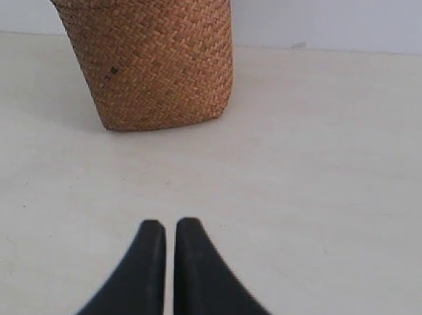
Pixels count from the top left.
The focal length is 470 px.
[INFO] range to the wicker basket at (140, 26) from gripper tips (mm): 411
